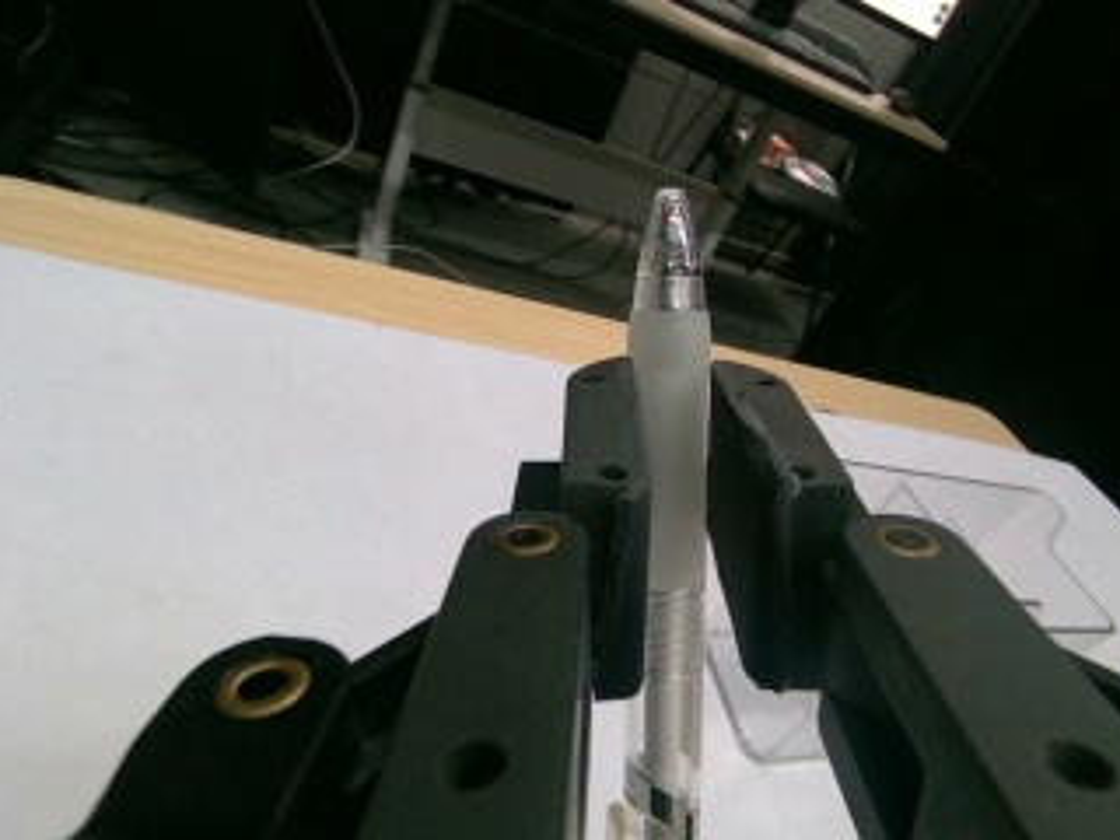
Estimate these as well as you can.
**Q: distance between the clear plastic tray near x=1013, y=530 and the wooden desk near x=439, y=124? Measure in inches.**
I'd say 60.1 inches.

